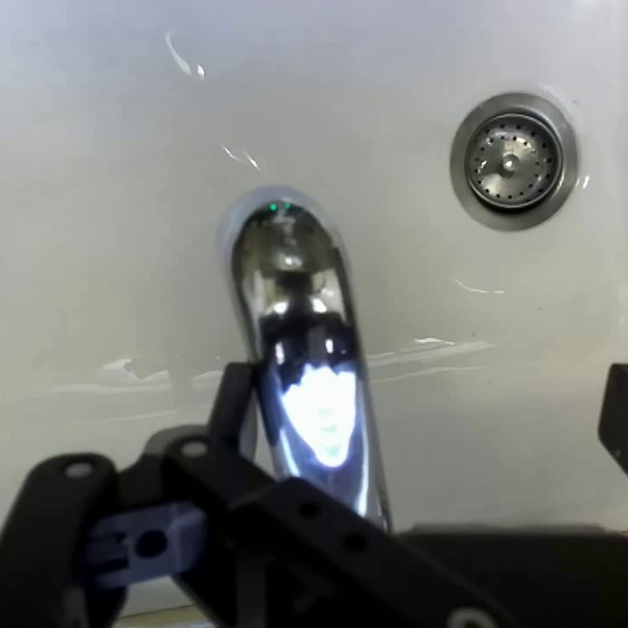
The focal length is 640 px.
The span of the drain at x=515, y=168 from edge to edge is 10.5 cm.
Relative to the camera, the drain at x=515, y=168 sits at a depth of 52.5 cm.
